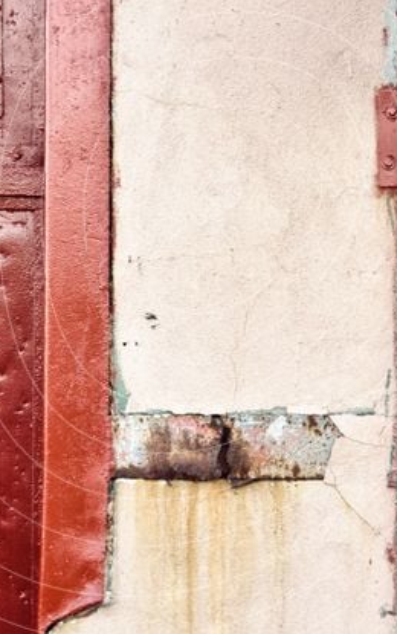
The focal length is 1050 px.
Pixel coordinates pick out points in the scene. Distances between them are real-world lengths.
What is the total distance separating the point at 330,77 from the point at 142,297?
2.63 feet

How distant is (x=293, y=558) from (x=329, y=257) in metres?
0.83

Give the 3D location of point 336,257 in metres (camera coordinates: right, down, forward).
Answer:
(0.38, -0.17, 2.89)

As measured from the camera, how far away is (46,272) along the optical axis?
2.87 metres

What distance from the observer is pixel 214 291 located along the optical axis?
9.49ft

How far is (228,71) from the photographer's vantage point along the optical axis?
2873 mm

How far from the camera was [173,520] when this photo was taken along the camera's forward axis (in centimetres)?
290

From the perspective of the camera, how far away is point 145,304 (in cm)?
289

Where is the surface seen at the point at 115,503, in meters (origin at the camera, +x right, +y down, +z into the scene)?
(-0.22, 0.50, 2.89)

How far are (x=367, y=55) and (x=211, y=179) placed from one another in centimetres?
56

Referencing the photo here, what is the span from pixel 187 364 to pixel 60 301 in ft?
1.26

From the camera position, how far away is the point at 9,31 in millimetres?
3225

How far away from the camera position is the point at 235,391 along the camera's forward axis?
2.90m

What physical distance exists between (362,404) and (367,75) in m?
0.91

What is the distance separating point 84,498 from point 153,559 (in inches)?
9.9

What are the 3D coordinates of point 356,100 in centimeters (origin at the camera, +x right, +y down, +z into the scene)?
(44, -60, 288)

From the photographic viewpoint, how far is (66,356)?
2866mm

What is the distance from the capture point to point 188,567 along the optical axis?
290 centimetres
